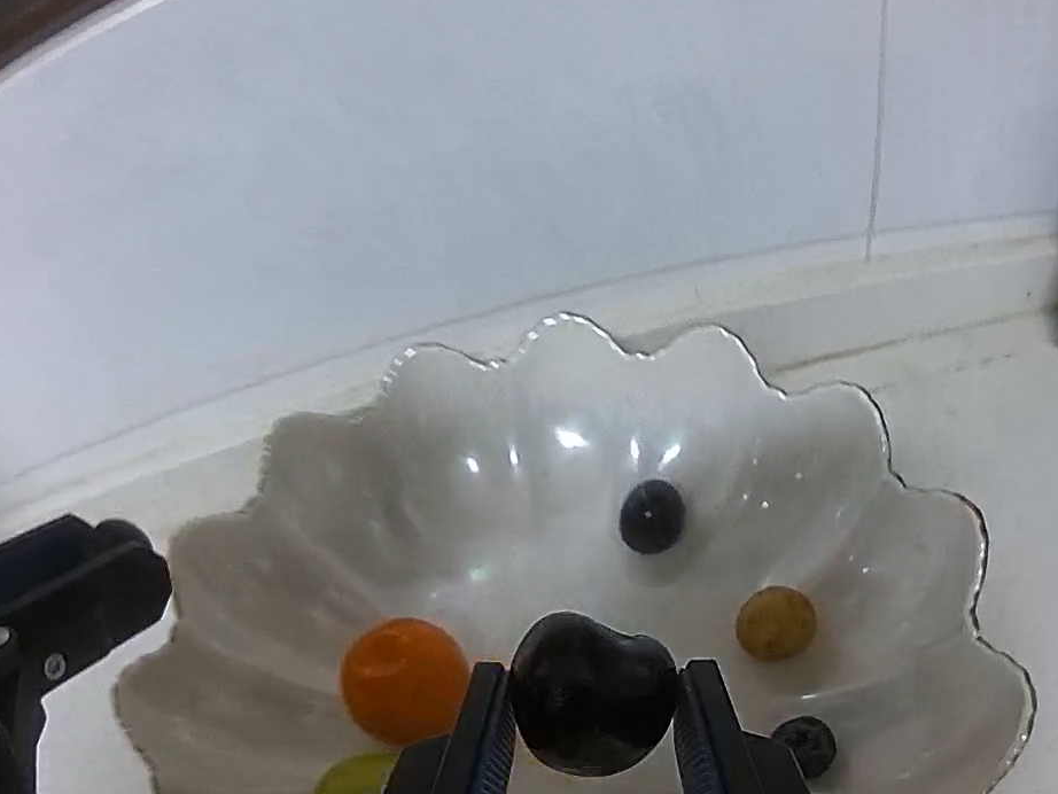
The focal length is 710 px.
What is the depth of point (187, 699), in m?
0.213
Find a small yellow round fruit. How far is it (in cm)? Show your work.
Pixel: (777, 621)
Edges: (736, 623), (816, 623)
Size in pixels = 816 − 736 = 80 px
Physical size ≈ 2.8 cm
Depth = focal length × physical size ÷ size in pixels = 710 × 2.8 ÷ 80 = 24.8 cm
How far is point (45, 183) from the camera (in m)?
0.205
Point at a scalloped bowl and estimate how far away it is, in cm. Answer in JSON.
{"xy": [465, 501], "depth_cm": 29.4}
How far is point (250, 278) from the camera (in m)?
0.270
